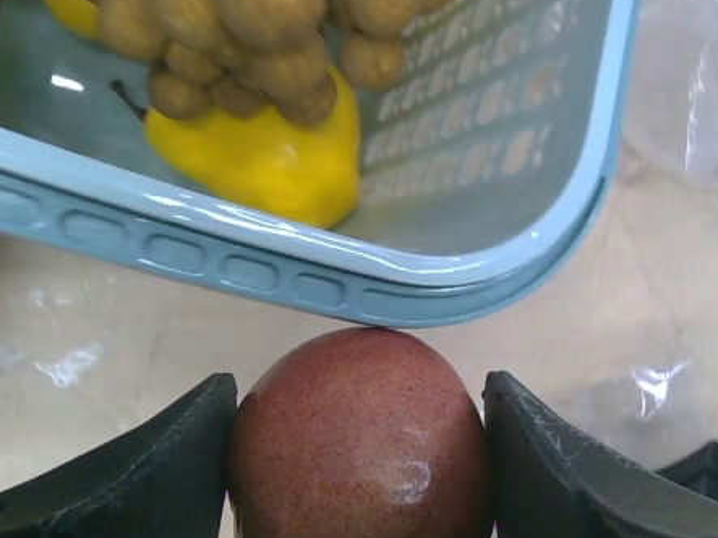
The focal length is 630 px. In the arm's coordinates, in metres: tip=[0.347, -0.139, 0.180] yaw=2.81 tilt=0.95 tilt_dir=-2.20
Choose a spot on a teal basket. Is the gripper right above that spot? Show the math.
Teal basket: pixel (357, 290)
Where the gripper would land: (362, 385)
Error right in the image ≈ -0.007 m
Error up in the image ≈ 0.022 m
Image right, in the arm's axes = (cos(yaw), sin(yaw)) = (cos(2.81), sin(2.81)) = (-0.946, 0.326)
Image up, in the arm's axes = (-sin(yaw), cos(yaw)) = (-0.326, -0.946)
Move = error right * image right + error up * image up = -0.007 * (-0.946, 0.326) + 0.022 * (-0.326, -0.946) = (-0.001, -0.023) m
New position = tip + move = (0.347, -0.139) + (-0.001, -0.023) = (0.346, -0.162) m
Distance to move = sqrt((-0.001)^2 + (-0.023)^2) = 0.023 m
Lined up (within 0.02 m)? 0.023 >= 0.02, so no
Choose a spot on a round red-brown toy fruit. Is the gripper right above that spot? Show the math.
Round red-brown toy fruit: pixel (360, 485)
Where the gripper would land: (362, 385)
Error right in the image ≈ -0.013 m
Error up in the image ≈ -0.013 m
Image right, in the arm's axes = (cos(yaw), sin(yaw)) = (cos(2.81), sin(2.81)) = (-0.946, 0.326)
Image up, in the arm's axes = (-sin(yaw), cos(yaw)) = (-0.326, -0.946)
Move = error right * image right + error up * image up = -0.013 * (-0.946, 0.326) + (-0.013) * (-0.326, -0.946) = (0.017, 0.008) m
New position = tip + move = (0.347, -0.139) + (0.017, 0.008) = (0.364, -0.131) m
Distance to move = sqrt(0.017^2 + 0.008^2) = 0.019 m
Lined up (within 0.02 m)? 0.019 < 0.02, so yes
